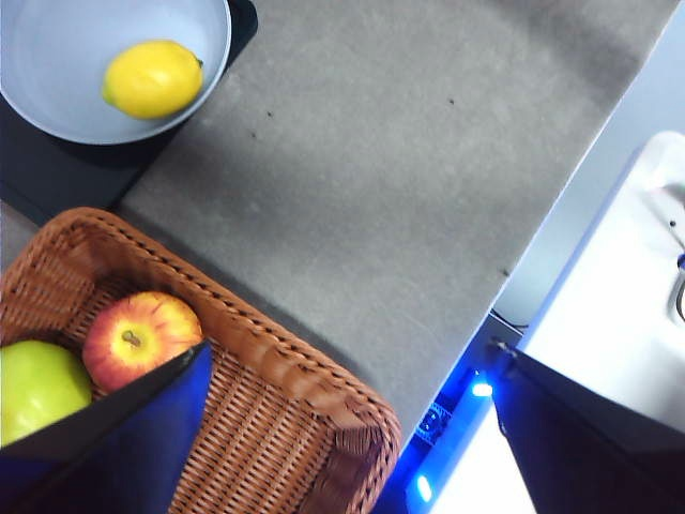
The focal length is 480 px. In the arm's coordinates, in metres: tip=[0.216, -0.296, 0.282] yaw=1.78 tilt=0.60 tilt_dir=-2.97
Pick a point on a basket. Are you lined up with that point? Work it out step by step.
Basket: at (295, 438)
Going straight down, the gripper lands at: (343, 369)
Offset right in the picture ≈ -0.010 m
Offset up in the picture ≈ -0.015 m
Picture right, in the arm's axes = (cos(yaw), sin(yaw)) = (cos(1.78), sin(1.78)) = (-0.208, 0.978)
Picture up, in the arm's axes = (-sin(yaw), cos(yaw)) = (-0.978, -0.208)
Move = offset right * picture right + offset up * picture up = -0.010 * (-0.208, 0.978) + (-0.015) * (-0.978, -0.208) = (0.017, -0.007) m
Goal = tip + move = (0.216, -0.296) + (0.017, -0.007) = (0.233, -0.303) m
Distance to move = sqrt(0.017^2 + (-0.007)^2) = 0.018 m
Lined up (within 0.02 m)? 0.018 < 0.02, so yes
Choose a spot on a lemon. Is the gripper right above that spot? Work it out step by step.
Lemon: at (153, 79)
Going straight down, the gripper lands at: (343, 369)
Offset right in the picture ≈ -0.149 m
Offset up in the picture ≈ 0.222 m
Picture right, in the arm's axes = (cos(yaw), sin(yaw)) = (cos(1.78), sin(1.78)) = (-0.208, 0.978)
Picture up, in the arm's axes = (-sin(yaw), cos(yaw)) = (-0.978, -0.208)
Move = offset right * picture right + offset up * picture up = -0.149 * (-0.208, 0.978) + 0.222 * (-0.978, -0.208) = (-0.186, -0.192) m
Goal = tip + move = (0.216, -0.296) + (-0.186, -0.192) = (0.030, -0.488) m
Distance to move = sqrt((-0.186)^2 + (-0.192)^2) = 0.267 m
Lined up (within 0.02 m)? 0.267 >= 0.02, so no
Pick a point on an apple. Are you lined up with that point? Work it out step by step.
Apple: at (148, 327)
Going straight down, the gripper lands at: (343, 369)
Offset right in the picture ≈ -0.130 m
Offset up in the picture ≈ 0.028 m
Picture right, in the arm's axes = (cos(yaw), sin(yaw)) = (cos(1.78), sin(1.78)) = (-0.208, 0.978)
Picture up, in the arm's axes = (-sin(yaw), cos(yaw)) = (-0.978, -0.208)
Move = offset right * picture right + offset up * picture up = -0.130 * (-0.208, 0.978) + 0.028 * (-0.978, -0.208) = (0.000, -0.133) m
Goal = tip + move = (0.216, -0.296) + (0.000, -0.133) = (0.216, -0.429) m
Distance to move = sqrt(0.000^2 + (-0.133)^2) = 0.133 m
Lined up (within 0.02 m)? 0.133 >= 0.02, so no
